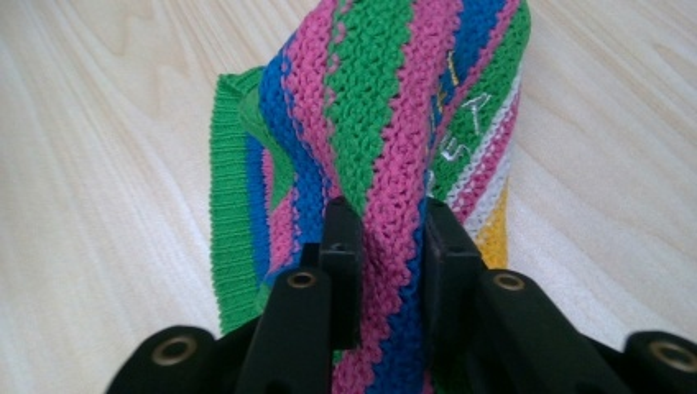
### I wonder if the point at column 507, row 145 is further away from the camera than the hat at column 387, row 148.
yep

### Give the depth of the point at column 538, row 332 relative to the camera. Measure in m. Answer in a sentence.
From where the picture was taken, the point at column 538, row 332 is about 0.053 m away.

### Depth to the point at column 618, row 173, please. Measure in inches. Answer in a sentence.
The depth of the point at column 618, row 173 is 5.2 in.

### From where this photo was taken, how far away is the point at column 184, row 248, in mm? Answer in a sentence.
The point at column 184, row 248 appears at a camera distance of 144 mm.

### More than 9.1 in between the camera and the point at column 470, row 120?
nope

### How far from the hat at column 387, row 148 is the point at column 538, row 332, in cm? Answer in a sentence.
The vector from the point at column 538, row 332 to the hat at column 387, row 148 has a length of 5.1 cm.

